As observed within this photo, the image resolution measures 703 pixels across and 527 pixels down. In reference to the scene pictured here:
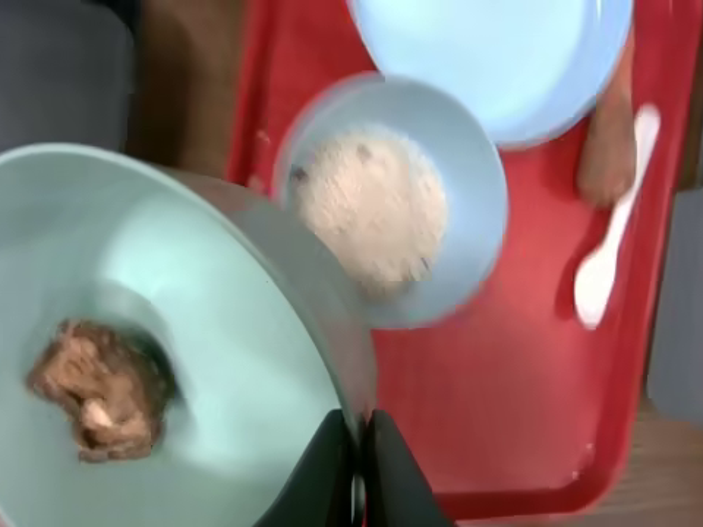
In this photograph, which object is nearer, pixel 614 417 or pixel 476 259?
pixel 476 259

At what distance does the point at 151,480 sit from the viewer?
0.451 feet

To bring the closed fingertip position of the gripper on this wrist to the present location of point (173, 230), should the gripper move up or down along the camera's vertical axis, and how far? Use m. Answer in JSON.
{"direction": "up", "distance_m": 0.043}

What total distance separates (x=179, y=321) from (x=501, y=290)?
0.705 ft

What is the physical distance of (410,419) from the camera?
28.9 cm

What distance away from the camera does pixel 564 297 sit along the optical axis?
1.043ft

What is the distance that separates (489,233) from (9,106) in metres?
0.231

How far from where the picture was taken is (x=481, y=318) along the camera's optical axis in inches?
11.75

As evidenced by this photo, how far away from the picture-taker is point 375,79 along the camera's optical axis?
239 millimetres

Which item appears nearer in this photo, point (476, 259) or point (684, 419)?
point (476, 259)

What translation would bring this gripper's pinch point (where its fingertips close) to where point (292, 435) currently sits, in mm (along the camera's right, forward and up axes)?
(-19, 49, -18)

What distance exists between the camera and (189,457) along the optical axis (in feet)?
0.476

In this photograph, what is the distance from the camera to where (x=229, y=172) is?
0.241 metres

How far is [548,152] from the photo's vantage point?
11.97 inches

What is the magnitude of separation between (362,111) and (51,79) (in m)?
0.144

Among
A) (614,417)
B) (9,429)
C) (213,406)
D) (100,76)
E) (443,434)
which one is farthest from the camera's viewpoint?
(614,417)

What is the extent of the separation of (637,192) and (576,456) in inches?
7.55

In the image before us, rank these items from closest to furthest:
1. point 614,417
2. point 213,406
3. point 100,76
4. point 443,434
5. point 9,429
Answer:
point 9,429
point 213,406
point 100,76
point 443,434
point 614,417

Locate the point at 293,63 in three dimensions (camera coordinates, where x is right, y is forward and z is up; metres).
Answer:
(-0.030, 0.250, 0.105)

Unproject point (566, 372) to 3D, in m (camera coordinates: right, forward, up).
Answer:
(0.148, 0.324, -0.075)

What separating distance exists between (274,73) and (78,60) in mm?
90

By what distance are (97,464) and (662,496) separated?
0.419 m

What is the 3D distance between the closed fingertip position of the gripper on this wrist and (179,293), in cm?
7.6

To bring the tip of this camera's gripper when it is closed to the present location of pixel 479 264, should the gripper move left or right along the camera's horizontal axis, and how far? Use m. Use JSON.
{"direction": "right", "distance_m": 0.066}

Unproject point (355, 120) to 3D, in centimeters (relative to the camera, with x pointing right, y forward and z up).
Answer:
(0.2, 24.9, 7.5)

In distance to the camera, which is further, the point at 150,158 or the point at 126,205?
the point at 150,158

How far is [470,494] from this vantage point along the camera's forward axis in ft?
1.004
